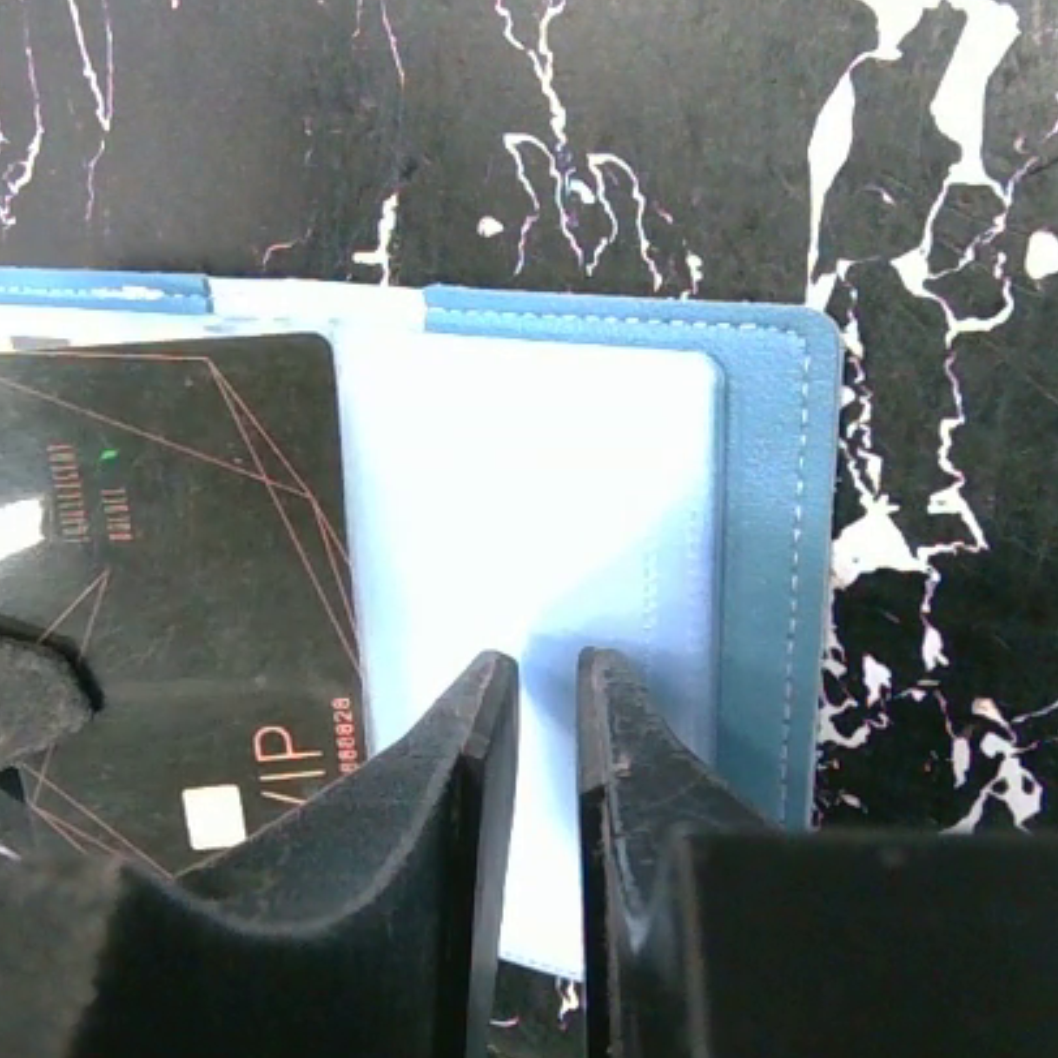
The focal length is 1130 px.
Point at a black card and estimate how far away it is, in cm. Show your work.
Position in the image: (149, 480)
Edges: (24, 619), (349, 591)
Span in pixels = √((349 - 24)² + (619 - 591)²) = 326 px
True span ≈ 5.0 cm
Depth = focal length · true span / span in pixels = 1130 · 5.0 / 326 = 17.3 cm
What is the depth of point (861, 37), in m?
0.123
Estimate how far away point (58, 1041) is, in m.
0.033
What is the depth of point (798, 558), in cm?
14.1
